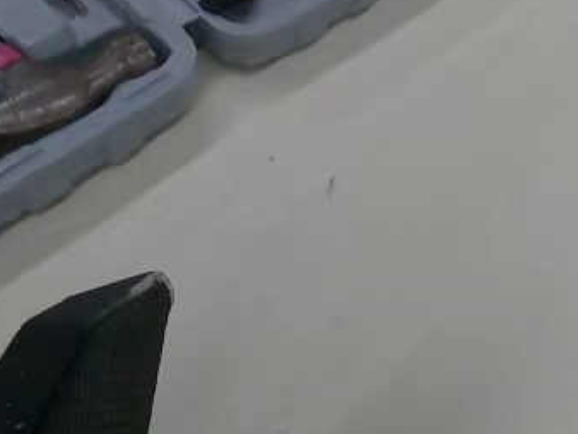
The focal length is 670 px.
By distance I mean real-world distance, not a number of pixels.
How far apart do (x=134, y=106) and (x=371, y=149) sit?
2.87 inches

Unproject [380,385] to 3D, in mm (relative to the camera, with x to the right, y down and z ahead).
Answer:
(25, 45, 177)

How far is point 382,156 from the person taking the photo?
214 millimetres

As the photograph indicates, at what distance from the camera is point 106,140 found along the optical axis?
198 mm

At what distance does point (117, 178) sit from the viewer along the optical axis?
203 millimetres

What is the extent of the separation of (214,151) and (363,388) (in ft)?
0.28

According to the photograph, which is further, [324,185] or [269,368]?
[324,185]

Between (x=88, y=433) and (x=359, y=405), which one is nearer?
(x=88, y=433)

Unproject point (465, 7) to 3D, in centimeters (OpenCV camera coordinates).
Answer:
(6.6, -7.8, 25.0)

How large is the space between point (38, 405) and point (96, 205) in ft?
0.46

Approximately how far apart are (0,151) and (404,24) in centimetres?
14.0

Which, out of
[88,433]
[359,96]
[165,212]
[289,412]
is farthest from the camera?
[359,96]

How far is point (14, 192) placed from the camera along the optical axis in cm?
18.6

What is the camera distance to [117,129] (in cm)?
19.9

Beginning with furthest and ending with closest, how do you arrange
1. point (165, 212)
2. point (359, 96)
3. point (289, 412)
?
1. point (359, 96)
2. point (165, 212)
3. point (289, 412)

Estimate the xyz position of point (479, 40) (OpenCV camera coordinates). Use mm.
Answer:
(69, -64, 242)

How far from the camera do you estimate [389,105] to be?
0.735 feet

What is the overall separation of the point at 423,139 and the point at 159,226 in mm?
88

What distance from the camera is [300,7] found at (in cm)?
22.6

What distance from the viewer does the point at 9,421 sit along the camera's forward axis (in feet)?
0.21

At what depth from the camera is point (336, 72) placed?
0.750ft

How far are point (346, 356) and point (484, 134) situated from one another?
0.301 feet

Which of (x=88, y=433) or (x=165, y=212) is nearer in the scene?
(x=88, y=433)
